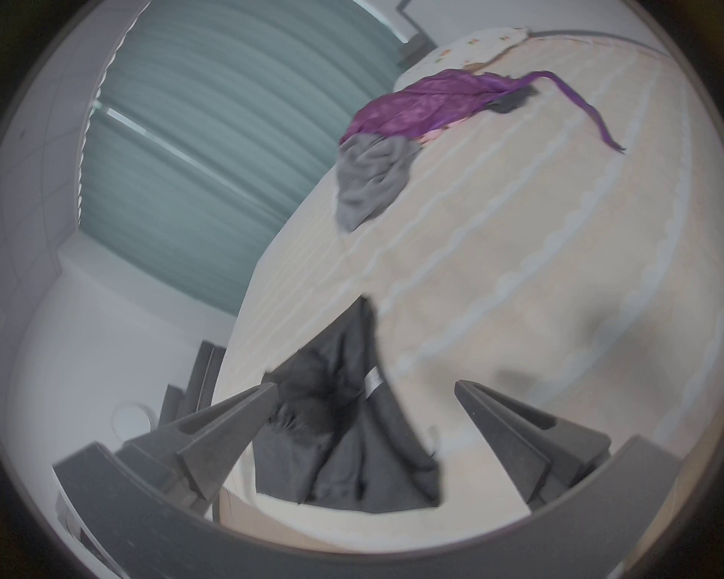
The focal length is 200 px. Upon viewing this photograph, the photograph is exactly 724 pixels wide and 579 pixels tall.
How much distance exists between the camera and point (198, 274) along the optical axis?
5.884 ft

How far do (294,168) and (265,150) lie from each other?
0.26 meters

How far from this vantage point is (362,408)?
17.5 cm

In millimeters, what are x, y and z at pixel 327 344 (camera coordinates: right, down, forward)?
(-46, 73, 252)

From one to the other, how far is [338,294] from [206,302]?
2637mm

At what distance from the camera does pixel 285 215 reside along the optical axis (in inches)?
61.33

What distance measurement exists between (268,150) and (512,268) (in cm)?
166.8

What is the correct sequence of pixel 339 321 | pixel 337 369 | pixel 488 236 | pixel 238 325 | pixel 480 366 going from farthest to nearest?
pixel 238 325 > pixel 339 321 > pixel 337 369 > pixel 488 236 > pixel 480 366

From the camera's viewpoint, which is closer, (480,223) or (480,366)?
(480,366)

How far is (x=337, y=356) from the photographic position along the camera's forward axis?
22.5 centimetres

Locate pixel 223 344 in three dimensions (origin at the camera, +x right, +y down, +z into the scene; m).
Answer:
(-1.705, 0.669, 2.051)

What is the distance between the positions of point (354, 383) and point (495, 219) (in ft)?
0.72

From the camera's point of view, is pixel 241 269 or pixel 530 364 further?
pixel 241 269

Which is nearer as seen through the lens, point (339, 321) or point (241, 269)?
point (339, 321)

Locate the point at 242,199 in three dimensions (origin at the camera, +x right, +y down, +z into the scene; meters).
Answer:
(-0.999, -0.757, 1.392)

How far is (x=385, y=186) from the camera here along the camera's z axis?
303 mm

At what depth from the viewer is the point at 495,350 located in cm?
12.2

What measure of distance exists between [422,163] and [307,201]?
0.93m

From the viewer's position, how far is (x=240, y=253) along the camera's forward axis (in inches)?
68.52

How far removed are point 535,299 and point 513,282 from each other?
0.072 feet

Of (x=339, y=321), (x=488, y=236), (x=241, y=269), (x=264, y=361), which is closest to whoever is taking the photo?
(x=488, y=236)

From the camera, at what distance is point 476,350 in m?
0.13

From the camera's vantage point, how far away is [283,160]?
1248mm
